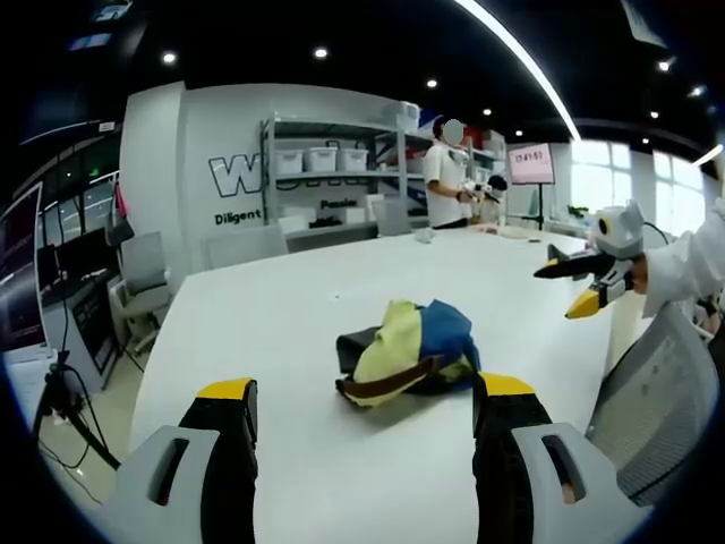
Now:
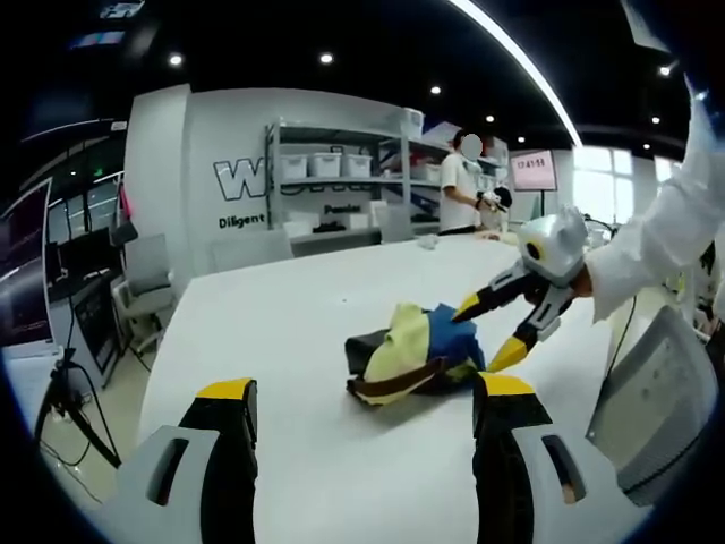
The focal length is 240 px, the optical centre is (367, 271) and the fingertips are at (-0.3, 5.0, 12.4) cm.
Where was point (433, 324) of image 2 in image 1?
[425, 322]
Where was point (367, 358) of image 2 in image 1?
[357, 357]
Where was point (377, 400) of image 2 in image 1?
[367, 401]
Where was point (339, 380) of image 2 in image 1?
[329, 380]
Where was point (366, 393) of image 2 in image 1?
[355, 394]
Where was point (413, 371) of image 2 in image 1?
[404, 371]
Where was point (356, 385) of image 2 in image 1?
[345, 386]
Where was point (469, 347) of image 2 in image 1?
[464, 345]
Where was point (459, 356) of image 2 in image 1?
[453, 354]
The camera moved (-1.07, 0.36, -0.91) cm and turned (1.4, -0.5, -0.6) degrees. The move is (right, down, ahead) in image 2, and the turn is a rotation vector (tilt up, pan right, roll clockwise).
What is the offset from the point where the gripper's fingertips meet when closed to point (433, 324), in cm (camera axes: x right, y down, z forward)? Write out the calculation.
Same point in image 1: (425, 322)
Lens distortion: small
With the camera's turn undone = (425, 322) rotated by (-1.4, 0.5, 0.6) degrees = (427, 329)
Disparity in x = 427 - 433 = -6 px, too small to triangulate
Estimated depth ≈ 32.7 cm
Right of the camera ≈ 9.3 cm
Down from the camera ≈ 7.6 cm
Offset = (right, down, depth) - fingertips = (9.3, 7.6, 32.7) - (-0.3, 5.0, 12.4) = (9.6, 2.6, 20.3) cm
Between the fingers? no
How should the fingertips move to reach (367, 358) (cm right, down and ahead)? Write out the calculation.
Same point in image 1: (357, 357)
Lens distortion: small
With the camera's turn undone = (357, 357) rotated by (-1.4, 0.5, 0.6) degrees = (358, 364)
Disparity in x = 358 - 367 = -9 px, too small to triangulate
Estimated depth ≈ 35.9 cm
Right of the camera ≈ 0.0 cm
Down from the camera ≈ 13.7 cm
Offset = (right, down, depth) - fingertips = (0.0, 13.7, 35.9) - (-0.3, 5.0, 12.4) = (0.3, 8.7, 23.5) cm
Between the fingers? no
